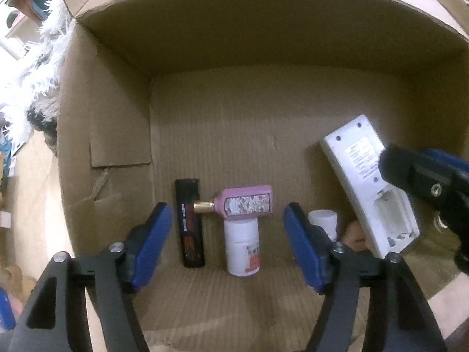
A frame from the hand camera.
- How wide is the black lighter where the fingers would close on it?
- 2.1 centimeters
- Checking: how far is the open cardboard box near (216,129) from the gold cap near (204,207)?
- 6.4 centimeters
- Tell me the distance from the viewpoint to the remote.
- 13.3 centimeters
